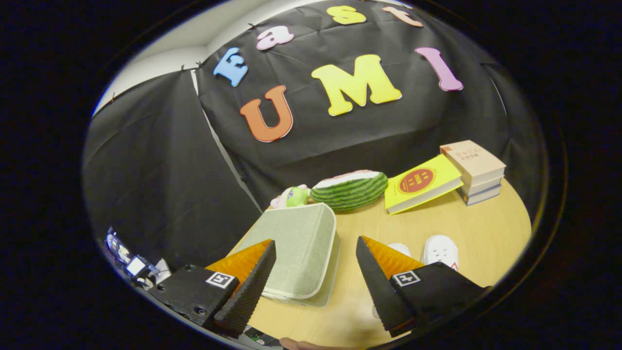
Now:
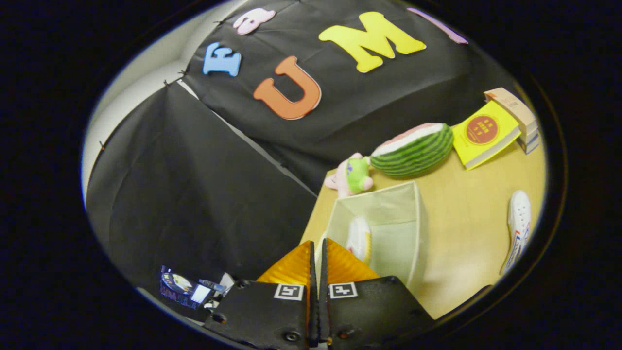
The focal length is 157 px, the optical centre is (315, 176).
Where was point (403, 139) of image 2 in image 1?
[337, 179]
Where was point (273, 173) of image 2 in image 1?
[231, 183]
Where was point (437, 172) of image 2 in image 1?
[363, 212]
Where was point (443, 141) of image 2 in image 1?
[372, 186]
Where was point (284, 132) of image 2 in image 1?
[252, 150]
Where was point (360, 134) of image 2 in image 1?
[311, 170]
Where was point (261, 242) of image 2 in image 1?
[202, 238]
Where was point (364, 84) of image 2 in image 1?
[330, 125]
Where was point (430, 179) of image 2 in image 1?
[354, 216]
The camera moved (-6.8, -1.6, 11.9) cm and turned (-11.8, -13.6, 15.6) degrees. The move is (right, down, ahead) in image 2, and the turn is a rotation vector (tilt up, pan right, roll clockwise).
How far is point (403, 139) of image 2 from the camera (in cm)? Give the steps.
Same point in image 1: (337, 179)
Lens distortion: too large to triangulate
Depth by eye ≈ 38.8 cm
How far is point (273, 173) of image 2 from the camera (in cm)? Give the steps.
Same point in image 1: (231, 183)
Lens distortion: too large to triangulate
Depth by eye ≈ 97.9 cm
